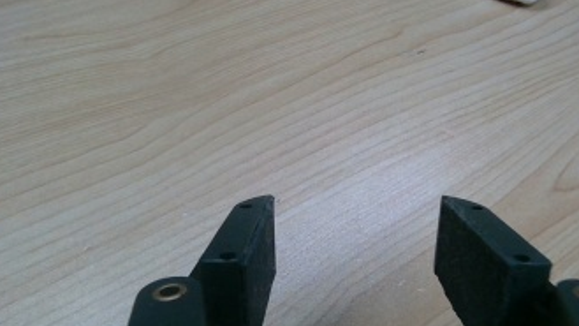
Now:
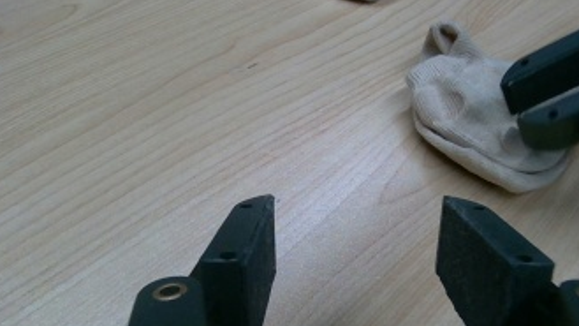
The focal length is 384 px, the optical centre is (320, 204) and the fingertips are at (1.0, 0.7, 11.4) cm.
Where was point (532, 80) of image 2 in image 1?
out of view
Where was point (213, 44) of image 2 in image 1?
[383, 29]
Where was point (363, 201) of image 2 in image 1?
[537, 187]
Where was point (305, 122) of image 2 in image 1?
[477, 108]
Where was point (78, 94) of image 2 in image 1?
[268, 58]
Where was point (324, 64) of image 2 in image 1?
[488, 58]
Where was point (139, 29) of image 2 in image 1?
[315, 7]
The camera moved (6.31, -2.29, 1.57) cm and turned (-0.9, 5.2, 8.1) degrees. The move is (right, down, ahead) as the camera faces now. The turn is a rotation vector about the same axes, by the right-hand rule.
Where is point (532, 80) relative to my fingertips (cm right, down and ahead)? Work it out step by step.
Same point in image 1: out of view, so can't triangulate
Estimated depth ≈ 15.9 cm
Right of the camera = (x − centre x) × depth / focal length = (532 − 320) × 15.9 / 384 = 8.8 cm
Down from the camera = (y − centre y) × depth / focal length = (80 − 204) × 15.9 / 384 = -5.1 cm
Offset = (right, down, depth) − fingertips = (8.8, -5.1, 15.9) − (1.0, 0.7, 11.4) = (7.8, -5.8, 4.5) cm
Between the fingers? no
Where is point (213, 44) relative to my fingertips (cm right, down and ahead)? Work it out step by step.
Same point in image 1: (383, 29)
Lens distortion: small
Corrected for the turn = (383, 29) rotated by (0.9, -5.2, -8.1) degrees = (323, 18)
Shift in x = 323 − 213 = 110 px
Pixels from centre = 323 − 320 = 3 px
Depth = (focal length × move right − pixels from centre × move ahead) / shift = (384 × 6.31 − 3 × 1.57) / 110 = (2423.04 − 4.71) / 110 = 2418.33 / 110 = 22.0 cm
Right of the camera = (x − centre x) × depth / focal length = (213 − 320) × 22.0 / 384 = -6.1 cm
Down from the camera = (y − centre y) × depth / focal length = (44 − 204) × 22.0 / 384 = -9.2 cm
Offset = (right, down, depth) − fingertips = (-6.1, -9.2, 22.0) − (1.0, 0.7, 11.4) = (-7.1, -9.9, 10.6) cm
Between the fingers? no
